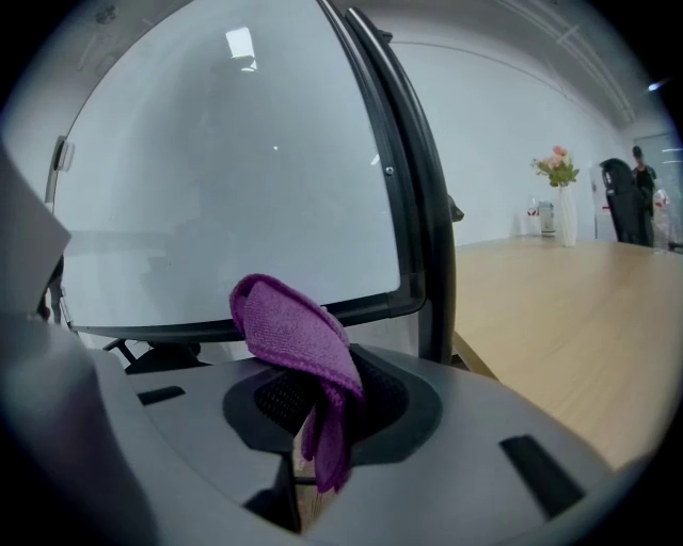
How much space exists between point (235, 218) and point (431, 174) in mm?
148

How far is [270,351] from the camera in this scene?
0.06m

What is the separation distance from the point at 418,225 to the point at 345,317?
8.9 cm

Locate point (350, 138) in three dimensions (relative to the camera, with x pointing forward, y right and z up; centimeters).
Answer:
(9.4, 1.0, 8.9)

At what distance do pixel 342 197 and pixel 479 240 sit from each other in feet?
2.72

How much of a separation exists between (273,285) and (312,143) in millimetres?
99

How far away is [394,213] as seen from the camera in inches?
3.99

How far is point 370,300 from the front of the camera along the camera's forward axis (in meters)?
0.12

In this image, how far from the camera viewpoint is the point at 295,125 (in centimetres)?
9.3

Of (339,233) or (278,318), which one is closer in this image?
(278,318)

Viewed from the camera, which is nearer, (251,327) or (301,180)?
(251,327)

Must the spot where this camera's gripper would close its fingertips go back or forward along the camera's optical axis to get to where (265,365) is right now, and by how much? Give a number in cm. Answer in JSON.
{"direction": "back", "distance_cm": 4.1}

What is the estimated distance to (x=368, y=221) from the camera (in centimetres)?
10.4

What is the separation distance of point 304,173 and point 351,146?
0.123 ft

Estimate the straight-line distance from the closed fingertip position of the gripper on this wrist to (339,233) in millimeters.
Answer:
76

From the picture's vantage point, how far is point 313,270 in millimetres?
116

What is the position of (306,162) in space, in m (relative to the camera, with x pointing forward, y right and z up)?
(0.099, -0.020, 0.071)

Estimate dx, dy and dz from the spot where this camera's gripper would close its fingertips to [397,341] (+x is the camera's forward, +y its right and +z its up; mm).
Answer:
(590, 301, -311)

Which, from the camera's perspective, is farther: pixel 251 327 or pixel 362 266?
pixel 362 266

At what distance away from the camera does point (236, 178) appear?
4.02 inches

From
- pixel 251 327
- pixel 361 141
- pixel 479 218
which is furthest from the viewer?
pixel 479 218

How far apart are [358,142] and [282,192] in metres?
0.06

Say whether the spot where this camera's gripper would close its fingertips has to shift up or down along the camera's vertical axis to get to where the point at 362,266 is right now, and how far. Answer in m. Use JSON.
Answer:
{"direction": "up", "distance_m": 0.053}

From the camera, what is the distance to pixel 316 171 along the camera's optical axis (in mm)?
100

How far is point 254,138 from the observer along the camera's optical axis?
0.313 ft

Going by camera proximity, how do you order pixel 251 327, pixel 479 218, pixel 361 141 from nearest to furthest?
pixel 251 327, pixel 361 141, pixel 479 218

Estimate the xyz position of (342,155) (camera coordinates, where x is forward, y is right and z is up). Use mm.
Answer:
(97, 4, 75)
